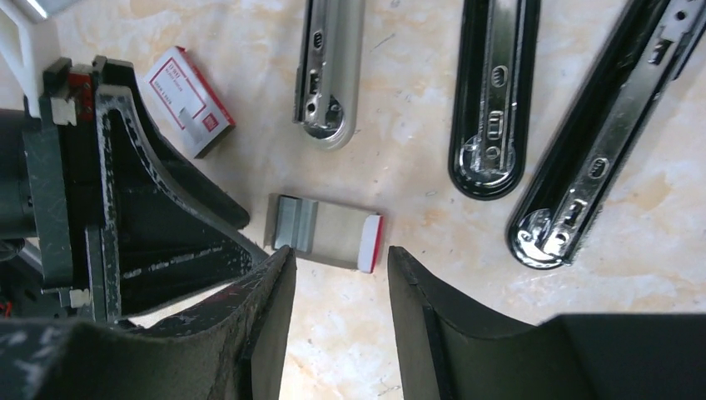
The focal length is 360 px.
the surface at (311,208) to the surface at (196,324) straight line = 7 in
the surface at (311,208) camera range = 9 in
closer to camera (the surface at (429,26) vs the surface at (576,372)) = The surface at (576,372)
